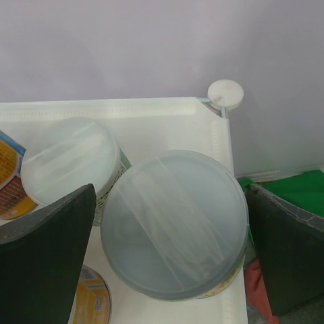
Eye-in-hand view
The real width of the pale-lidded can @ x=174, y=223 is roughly 0.072 m.
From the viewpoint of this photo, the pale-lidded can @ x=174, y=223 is 0.126 m away.
